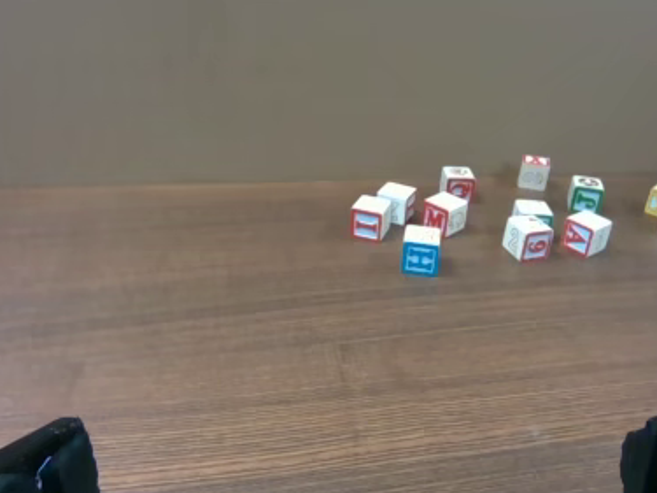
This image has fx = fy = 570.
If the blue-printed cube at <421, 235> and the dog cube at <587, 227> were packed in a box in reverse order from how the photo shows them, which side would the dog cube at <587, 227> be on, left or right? Left.
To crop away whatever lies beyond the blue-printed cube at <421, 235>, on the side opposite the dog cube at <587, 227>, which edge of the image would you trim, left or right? Left.
